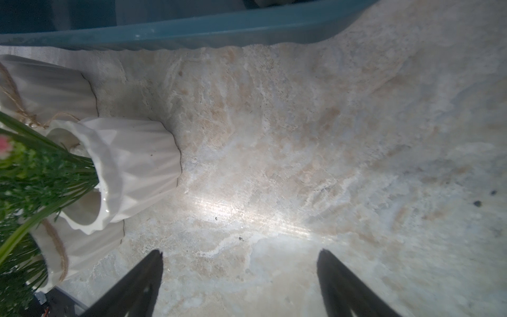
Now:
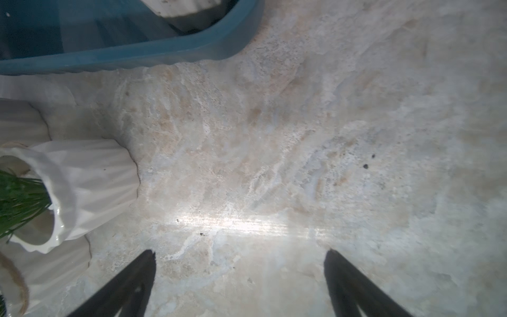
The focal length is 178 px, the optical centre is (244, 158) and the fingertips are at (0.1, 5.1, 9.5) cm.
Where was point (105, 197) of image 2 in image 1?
[149, 185]
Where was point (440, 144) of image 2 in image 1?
out of view
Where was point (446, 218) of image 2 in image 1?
out of view
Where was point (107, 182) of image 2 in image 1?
[153, 169]
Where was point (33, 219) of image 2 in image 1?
[80, 198]
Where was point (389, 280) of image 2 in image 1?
out of view
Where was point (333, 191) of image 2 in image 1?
[420, 225]
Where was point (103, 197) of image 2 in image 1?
[147, 185]
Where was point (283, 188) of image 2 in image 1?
[350, 208]
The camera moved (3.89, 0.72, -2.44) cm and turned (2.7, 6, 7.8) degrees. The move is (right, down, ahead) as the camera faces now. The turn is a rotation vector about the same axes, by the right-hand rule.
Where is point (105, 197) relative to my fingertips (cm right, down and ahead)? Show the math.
Match in image 1: (149, 185)
Lens distortion: small
Corrected for the turn = (149, 185) rotated by (-2.7, -6, -7.8) degrees = (128, 211)
Shift in x = 128 - 105 = 23 px
Pixels from centre = 128 - 244 = -116 px
Depth = (focal length * move right - pixels from centre * move ahead) / shift = (178 * 3.89 - (-116) * (-2.44)) / 23 = (692.42 - 283.04) / 23 = 409.38 / 23 = 17.8 cm
Right of the camera: about -13.8 cm
Down from the camera: about 3.6 cm
Offset = (right, down, depth) - fingertips = (-13.8, 3.6, 17.8) - (0.1, 5.1, 9.5) = (-13.9, -1.5, 8.3) cm
Between the fingers? no
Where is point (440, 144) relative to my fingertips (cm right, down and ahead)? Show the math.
Match in image 1: out of view, so can't triangulate
Depth by eye: about 14.8 cm
Right of the camera = (x - centre x) * depth / focal length = (440 - 244) * 14.8 / 178 = 16.3 cm
Down from the camera = (y - centre y) * depth / focal length = (144 - 158) * 14.8 / 178 = -1.2 cm
Offset = (right, down, depth) - fingertips = (16.3, -1.2, 14.8) - (0.1, 5.1, 9.5) = (16.2, -6.3, 5.3) cm
Between the fingers? no
